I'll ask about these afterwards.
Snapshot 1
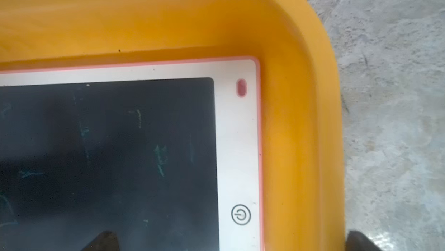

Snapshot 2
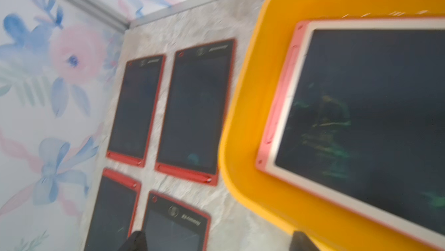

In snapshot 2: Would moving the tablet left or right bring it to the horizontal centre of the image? left
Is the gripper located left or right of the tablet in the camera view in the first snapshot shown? right
